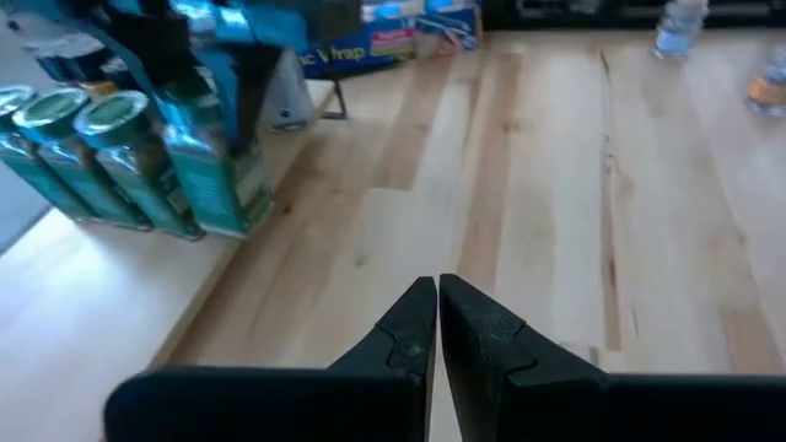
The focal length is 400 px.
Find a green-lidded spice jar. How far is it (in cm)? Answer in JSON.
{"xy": [113, 124], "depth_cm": 23.8}
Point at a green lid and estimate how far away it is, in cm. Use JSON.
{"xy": [44, 117], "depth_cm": 25.3}
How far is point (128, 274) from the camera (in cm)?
30.0
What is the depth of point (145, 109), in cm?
24.6
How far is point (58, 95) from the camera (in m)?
0.269
